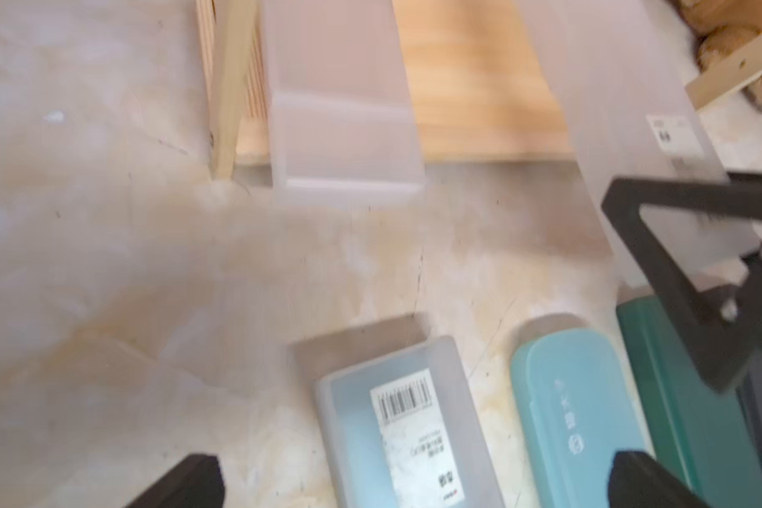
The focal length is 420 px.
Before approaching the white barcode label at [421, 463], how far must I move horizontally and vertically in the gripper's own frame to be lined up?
Right 0.4 cm / down 8.2 cm
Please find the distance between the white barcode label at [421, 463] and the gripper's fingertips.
Around 10.3 cm
